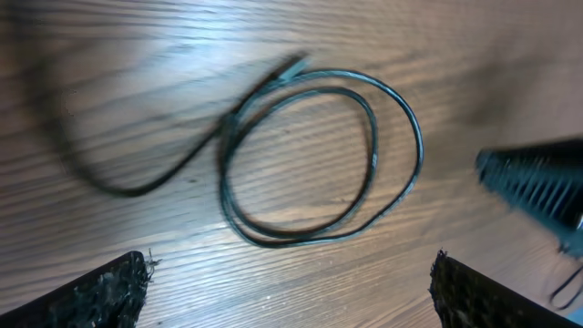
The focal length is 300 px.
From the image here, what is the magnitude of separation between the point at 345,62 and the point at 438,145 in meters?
0.140

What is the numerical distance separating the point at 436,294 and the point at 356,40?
17.9cm

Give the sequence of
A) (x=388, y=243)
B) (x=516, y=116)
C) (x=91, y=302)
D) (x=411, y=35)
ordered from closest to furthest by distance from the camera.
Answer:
(x=91, y=302) < (x=411, y=35) < (x=388, y=243) < (x=516, y=116)

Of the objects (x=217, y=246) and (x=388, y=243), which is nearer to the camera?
(x=217, y=246)

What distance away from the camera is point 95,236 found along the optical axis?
180 mm

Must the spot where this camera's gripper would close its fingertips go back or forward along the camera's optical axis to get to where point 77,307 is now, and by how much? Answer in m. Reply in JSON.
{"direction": "back", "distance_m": 0.030}

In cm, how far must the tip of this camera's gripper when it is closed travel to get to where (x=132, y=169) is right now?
12.9

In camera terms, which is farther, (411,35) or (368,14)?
(411,35)

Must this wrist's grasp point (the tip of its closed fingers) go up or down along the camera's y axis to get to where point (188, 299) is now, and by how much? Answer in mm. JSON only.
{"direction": "down", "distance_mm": 69}

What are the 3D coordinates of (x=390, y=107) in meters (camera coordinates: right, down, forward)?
(0.082, -0.048, 0.248)

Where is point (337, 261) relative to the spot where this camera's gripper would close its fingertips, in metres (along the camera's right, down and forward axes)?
(0.044, 0.059, 0.186)

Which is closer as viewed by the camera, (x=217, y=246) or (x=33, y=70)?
(x=33, y=70)

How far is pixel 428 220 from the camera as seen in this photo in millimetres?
323

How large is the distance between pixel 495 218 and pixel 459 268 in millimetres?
377

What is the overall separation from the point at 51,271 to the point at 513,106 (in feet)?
1.425

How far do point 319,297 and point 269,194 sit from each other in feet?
0.431

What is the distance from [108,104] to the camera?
0.161 m

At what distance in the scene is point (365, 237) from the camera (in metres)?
0.287

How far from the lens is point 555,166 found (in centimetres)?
20.9

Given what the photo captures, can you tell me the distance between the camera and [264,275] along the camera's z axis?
9.77 inches

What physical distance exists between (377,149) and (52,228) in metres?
0.235

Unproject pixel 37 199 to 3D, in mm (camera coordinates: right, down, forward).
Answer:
(-141, 19, 162)

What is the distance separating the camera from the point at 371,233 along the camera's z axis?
28.9cm

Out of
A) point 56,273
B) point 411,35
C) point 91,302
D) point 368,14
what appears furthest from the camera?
point 411,35

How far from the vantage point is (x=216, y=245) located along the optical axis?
21.9 centimetres

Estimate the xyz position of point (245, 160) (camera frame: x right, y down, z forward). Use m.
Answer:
(-0.033, -0.003, 0.207)

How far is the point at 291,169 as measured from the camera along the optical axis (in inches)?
8.88
